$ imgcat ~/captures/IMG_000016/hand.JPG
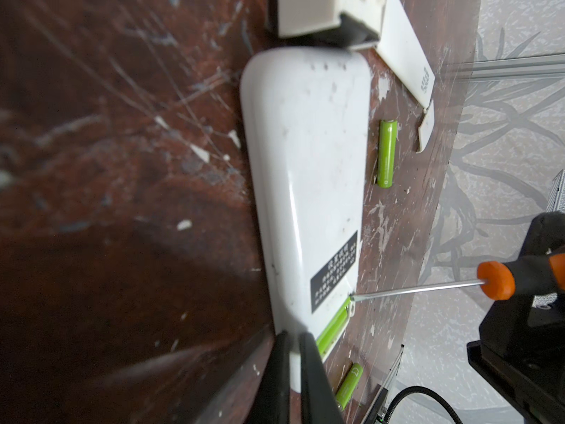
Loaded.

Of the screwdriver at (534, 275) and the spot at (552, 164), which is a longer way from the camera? The spot at (552, 164)
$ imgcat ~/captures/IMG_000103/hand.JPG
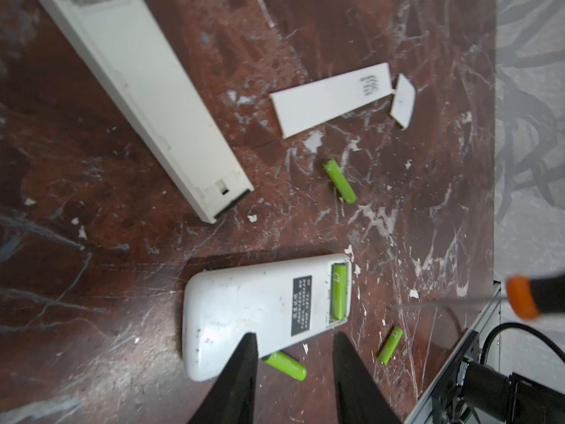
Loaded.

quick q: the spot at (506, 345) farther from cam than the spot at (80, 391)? Yes
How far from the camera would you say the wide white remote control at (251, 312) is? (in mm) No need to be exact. 146 mm
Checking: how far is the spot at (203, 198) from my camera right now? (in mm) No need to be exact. 119 mm
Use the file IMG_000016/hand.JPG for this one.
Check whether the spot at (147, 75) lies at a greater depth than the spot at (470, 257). No
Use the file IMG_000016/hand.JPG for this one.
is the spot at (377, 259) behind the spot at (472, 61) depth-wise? No
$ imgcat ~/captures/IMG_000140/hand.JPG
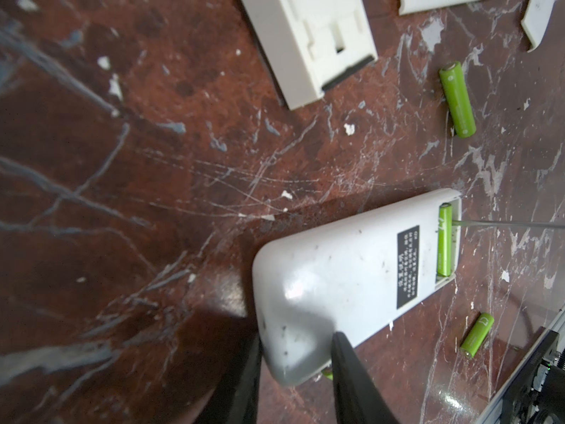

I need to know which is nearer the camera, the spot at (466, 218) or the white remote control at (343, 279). The white remote control at (343, 279)
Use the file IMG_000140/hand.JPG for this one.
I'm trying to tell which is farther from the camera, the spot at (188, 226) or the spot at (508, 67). The spot at (508, 67)
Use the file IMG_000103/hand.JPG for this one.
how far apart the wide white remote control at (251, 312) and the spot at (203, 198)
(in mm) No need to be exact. 71 mm
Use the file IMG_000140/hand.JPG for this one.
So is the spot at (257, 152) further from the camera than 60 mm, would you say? Yes
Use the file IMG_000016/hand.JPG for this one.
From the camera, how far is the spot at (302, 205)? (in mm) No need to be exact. 72 mm
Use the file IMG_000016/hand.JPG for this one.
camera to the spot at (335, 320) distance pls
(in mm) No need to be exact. 116 mm
